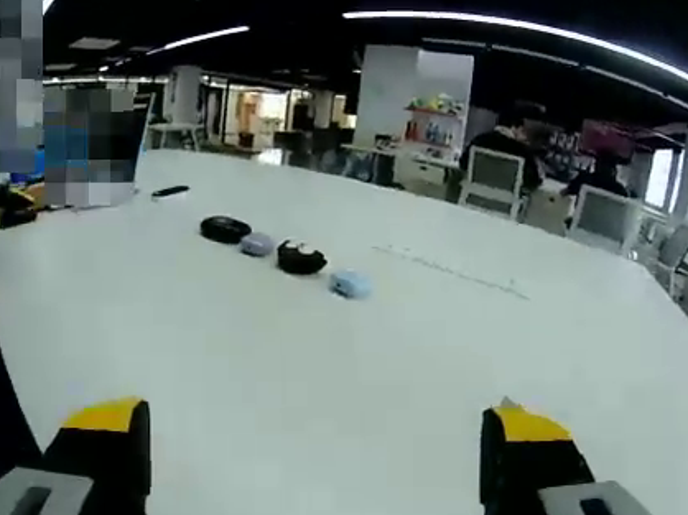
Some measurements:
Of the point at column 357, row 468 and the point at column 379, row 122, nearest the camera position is the point at column 357, row 468.
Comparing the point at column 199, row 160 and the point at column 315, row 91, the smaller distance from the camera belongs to the point at column 199, row 160.
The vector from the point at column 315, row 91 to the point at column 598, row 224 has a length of 16 feet.
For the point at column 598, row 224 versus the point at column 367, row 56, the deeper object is the point at column 367, row 56.
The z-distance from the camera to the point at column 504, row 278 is 2 feet.
